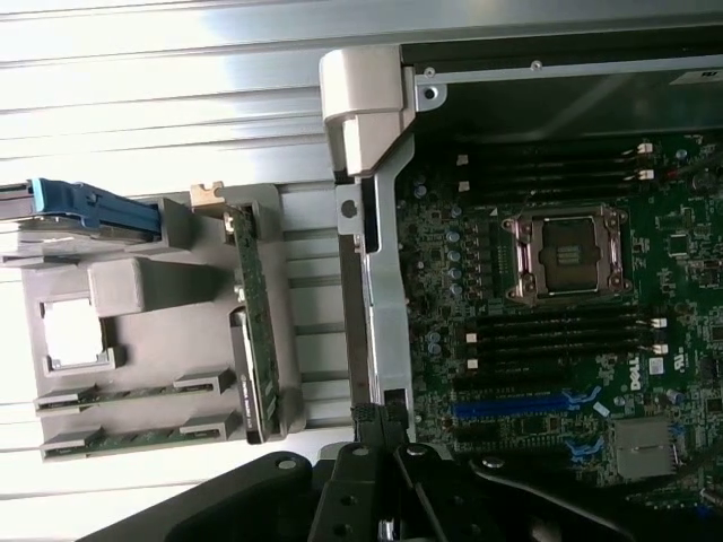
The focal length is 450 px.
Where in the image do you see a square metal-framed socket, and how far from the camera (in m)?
(566, 254), 0.351 m

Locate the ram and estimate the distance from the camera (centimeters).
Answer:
(137, 399), 35.0 centimeters

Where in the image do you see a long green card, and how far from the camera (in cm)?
(255,329), 29.8 cm

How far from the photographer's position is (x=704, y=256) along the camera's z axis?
0.356m

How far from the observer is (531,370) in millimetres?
354

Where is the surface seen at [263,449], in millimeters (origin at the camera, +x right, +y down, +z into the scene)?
(-80, 144, 368)

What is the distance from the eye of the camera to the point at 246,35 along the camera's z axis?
1.210ft

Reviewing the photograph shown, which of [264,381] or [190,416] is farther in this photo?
[190,416]

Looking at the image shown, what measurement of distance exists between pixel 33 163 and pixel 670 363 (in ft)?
1.804

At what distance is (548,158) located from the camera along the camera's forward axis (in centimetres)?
35.1

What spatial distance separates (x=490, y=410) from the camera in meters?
0.350

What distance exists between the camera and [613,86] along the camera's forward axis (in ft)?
0.821

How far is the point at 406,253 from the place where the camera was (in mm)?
352

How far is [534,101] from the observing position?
257mm

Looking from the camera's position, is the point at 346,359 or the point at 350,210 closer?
the point at 350,210

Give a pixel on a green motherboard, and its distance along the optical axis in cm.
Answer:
[542, 384], 35.3 cm

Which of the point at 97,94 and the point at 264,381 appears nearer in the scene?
the point at 264,381

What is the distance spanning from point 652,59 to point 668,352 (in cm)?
24.8

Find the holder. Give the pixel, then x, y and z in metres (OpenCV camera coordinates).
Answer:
[146, 295], at (-0.111, 0.010, 0.230)

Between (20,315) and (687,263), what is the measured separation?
550 millimetres

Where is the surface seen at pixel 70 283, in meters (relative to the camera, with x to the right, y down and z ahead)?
(-0.236, 0.006, 0.360)

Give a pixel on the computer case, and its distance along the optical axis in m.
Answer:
[373,114], 0.204 m

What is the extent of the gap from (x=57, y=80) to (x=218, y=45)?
13.8 cm
